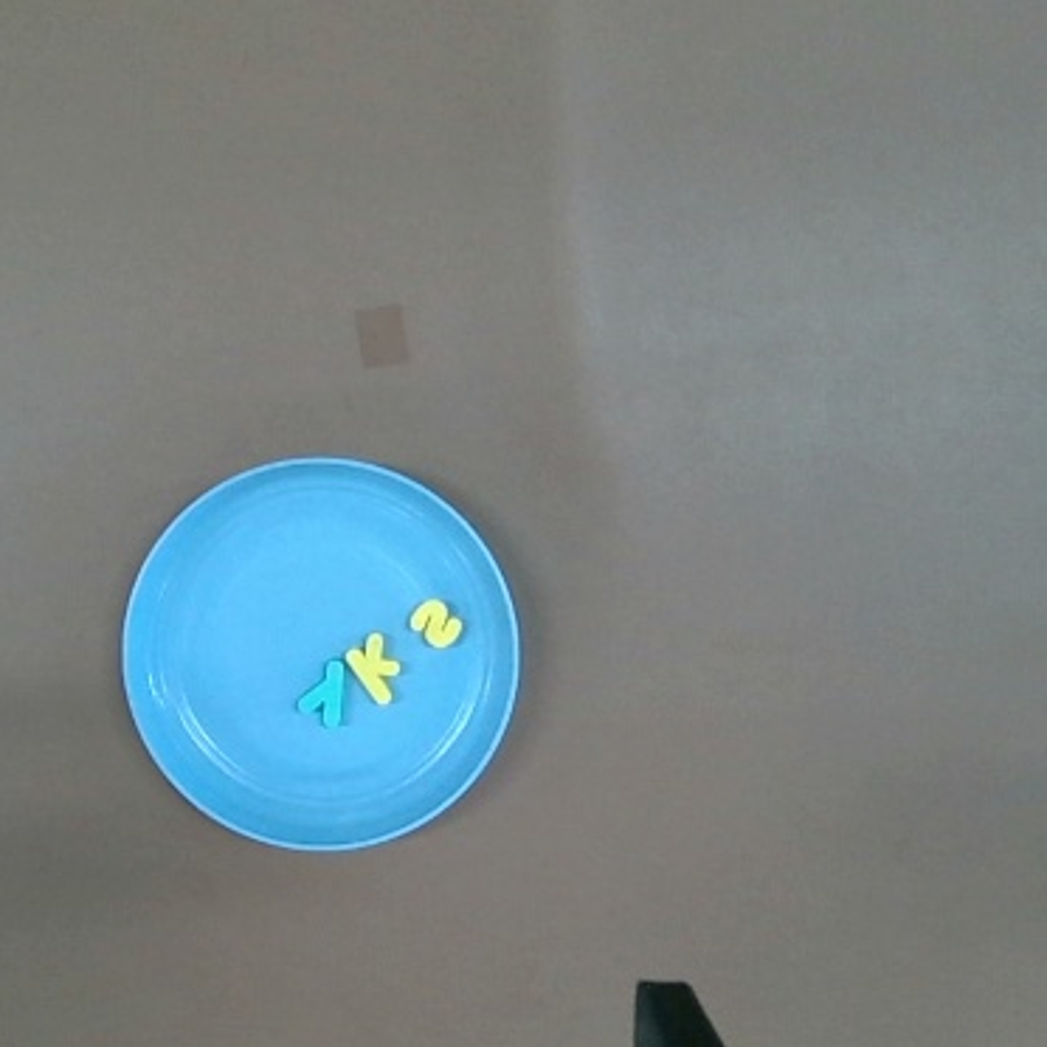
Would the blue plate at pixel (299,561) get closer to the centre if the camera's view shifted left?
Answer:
Yes.
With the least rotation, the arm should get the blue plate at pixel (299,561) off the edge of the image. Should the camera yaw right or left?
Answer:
Right.
